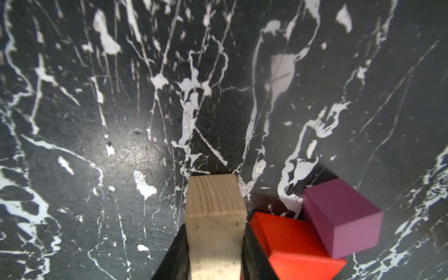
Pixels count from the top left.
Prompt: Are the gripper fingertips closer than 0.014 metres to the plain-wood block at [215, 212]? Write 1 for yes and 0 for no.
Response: 0

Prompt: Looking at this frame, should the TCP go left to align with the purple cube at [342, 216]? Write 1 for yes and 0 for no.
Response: 0

